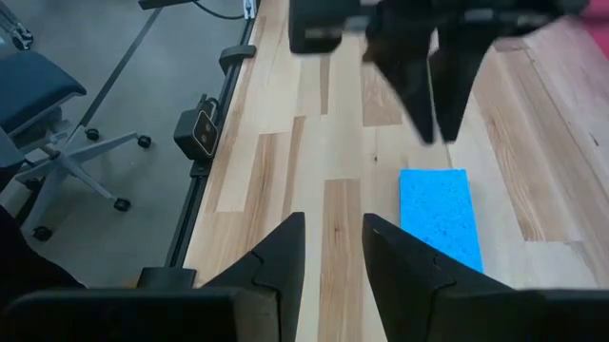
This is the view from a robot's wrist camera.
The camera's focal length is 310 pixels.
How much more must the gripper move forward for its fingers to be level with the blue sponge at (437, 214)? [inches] Counting only the direction the gripper points, the blue sponge at (437, 214) is ahead of the jaw tips by 5.5 in.
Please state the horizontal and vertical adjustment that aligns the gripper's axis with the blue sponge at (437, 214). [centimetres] The in-plane displacement from the gripper axis to the blue sponge at (437, 214) amounts to 10.5 cm right and 7.3 cm down.
